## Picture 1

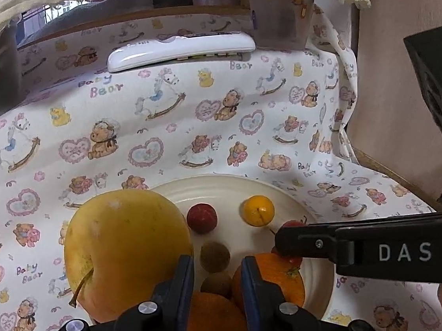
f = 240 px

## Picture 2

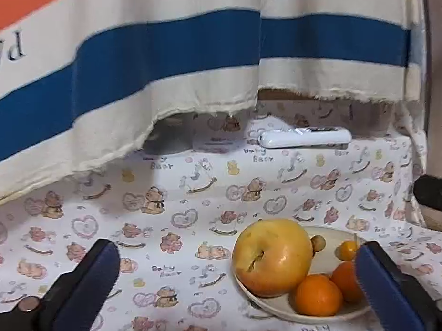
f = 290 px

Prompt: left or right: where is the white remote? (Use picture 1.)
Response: Left.

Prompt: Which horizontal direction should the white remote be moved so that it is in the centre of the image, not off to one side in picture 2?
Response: Left.

